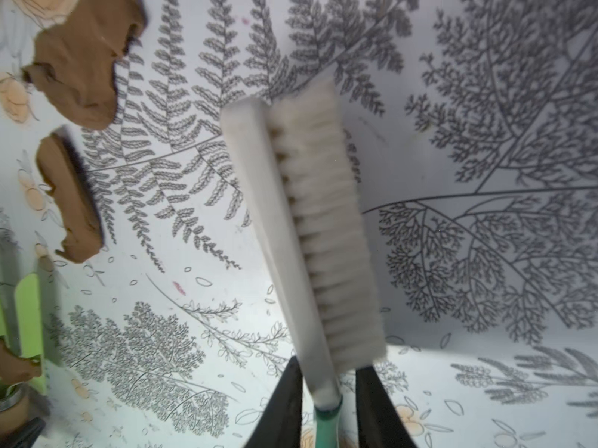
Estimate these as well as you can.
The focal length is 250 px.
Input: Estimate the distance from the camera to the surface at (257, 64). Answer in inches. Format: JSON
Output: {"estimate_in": 3.4}
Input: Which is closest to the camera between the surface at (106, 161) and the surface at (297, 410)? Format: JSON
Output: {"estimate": "surface at (297, 410)"}
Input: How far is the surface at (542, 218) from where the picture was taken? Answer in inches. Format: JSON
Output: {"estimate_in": 2.7}
